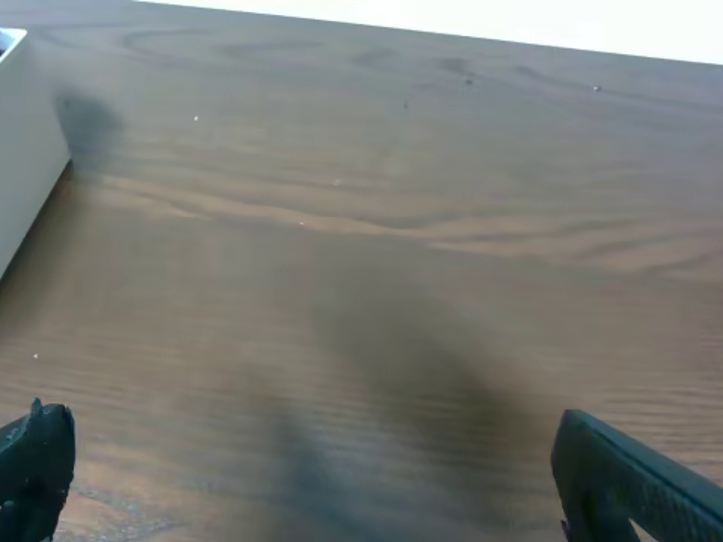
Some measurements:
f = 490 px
I'm trying to figure out if point (241, 401) or point (642, 223) is closer to the camera. Which? Point (241, 401).
Work out how far point (265, 79) is from the camera's viewpoint. A rough figure will do. Approximately 17 in.
distance from point (350, 395) to point (216, 214)? A rough figure will do. Approximately 6 in.
how far away is point (546, 479) from point (241, 401)
A rough figure will do. Approximately 6 in.
Compare the depth of point (546, 479) and point (56, 250); which is closer to the camera? Point (546, 479).
i need the depth for point (350, 395)
A rough figure will do. Approximately 10 in.
